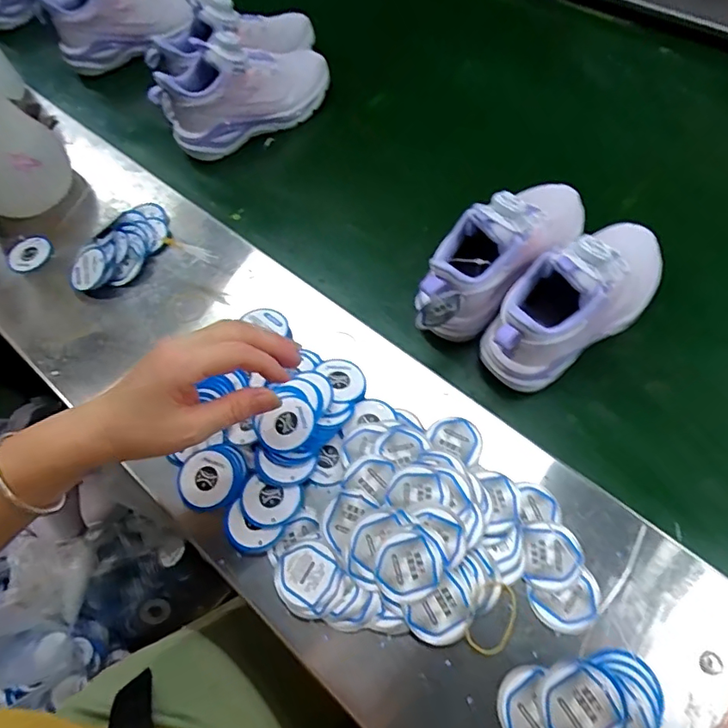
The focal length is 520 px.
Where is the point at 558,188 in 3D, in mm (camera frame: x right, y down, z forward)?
(193, -174, 514)

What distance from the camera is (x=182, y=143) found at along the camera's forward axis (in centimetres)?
60.1

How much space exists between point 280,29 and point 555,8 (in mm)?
383

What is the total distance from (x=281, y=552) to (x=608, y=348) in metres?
0.335

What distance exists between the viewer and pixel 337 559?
38.4 centimetres

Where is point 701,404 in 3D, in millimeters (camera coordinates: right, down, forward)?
(294, 36, 451)

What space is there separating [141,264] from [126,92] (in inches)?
12.41

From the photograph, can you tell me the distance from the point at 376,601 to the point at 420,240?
35.4 centimetres

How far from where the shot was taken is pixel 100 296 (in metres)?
0.519

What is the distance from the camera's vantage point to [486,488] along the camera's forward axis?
400mm

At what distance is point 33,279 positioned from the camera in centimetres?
54.0

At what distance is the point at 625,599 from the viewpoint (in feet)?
1.185

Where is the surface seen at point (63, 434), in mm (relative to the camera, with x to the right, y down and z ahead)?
(-183, 43, 315)

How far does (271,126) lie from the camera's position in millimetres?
631

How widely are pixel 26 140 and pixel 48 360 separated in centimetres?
23.6

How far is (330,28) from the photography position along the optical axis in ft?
2.031

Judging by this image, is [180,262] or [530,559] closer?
[530,559]

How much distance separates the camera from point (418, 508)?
1.286 feet

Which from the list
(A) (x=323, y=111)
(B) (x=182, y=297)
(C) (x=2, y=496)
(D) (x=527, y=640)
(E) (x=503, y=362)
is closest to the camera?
(C) (x=2, y=496)

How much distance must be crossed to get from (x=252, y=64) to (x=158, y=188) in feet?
0.576

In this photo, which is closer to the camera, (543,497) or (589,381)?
(543,497)

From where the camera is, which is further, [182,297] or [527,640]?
[182,297]

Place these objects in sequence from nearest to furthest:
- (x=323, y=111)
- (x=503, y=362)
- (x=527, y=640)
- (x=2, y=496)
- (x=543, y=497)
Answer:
(x=2, y=496)
(x=527, y=640)
(x=543, y=497)
(x=503, y=362)
(x=323, y=111)
